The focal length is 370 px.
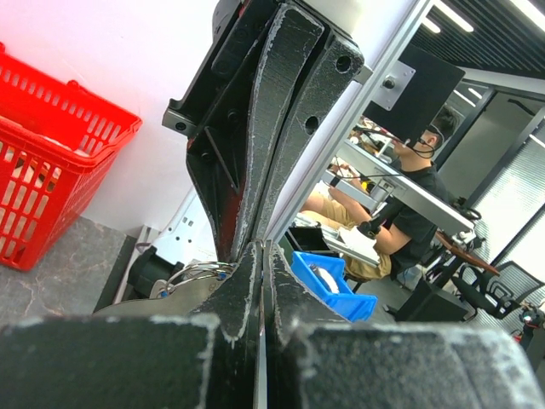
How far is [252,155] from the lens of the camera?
169 millimetres

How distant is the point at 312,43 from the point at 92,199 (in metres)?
0.756

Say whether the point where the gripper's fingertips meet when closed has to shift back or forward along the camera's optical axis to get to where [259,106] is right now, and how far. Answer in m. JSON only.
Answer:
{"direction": "forward", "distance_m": 0.020}

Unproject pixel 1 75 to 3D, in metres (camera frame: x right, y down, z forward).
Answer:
(-0.525, -0.250, 0.699)

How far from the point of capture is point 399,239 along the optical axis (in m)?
1.653

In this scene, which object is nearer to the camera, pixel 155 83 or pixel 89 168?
pixel 89 168

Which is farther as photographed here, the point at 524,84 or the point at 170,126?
the point at 524,84

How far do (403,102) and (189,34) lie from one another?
54.9 centimetres

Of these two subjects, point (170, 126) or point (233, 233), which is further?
point (170, 126)

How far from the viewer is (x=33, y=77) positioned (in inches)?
27.84

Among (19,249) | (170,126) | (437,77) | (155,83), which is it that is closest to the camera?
(170,126)

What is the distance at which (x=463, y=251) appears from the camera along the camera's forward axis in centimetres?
347.0

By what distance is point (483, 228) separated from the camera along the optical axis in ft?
14.225

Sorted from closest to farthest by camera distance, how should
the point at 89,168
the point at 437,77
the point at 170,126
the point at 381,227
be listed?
the point at 170,126, the point at 89,168, the point at 437,77, the point at 381,227

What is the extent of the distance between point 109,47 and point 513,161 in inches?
198.15

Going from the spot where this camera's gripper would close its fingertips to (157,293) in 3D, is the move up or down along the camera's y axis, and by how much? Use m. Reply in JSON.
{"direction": "down", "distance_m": 0.111}

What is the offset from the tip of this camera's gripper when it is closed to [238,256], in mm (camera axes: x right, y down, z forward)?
(-12, 4, 16)

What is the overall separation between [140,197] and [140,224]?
0.068m

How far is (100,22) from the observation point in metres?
0.693

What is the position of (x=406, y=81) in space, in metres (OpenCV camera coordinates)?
(0.337, -0.310, 0.926)

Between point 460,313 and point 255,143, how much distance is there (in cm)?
345.2

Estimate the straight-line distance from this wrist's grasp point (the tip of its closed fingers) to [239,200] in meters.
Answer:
0.033

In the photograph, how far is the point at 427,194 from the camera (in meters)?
0.938

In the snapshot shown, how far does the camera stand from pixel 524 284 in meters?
3.562

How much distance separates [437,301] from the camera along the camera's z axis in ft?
9.952

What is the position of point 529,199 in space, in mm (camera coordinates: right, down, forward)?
(2945, -54, 4223)

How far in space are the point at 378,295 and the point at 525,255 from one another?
187.8cm
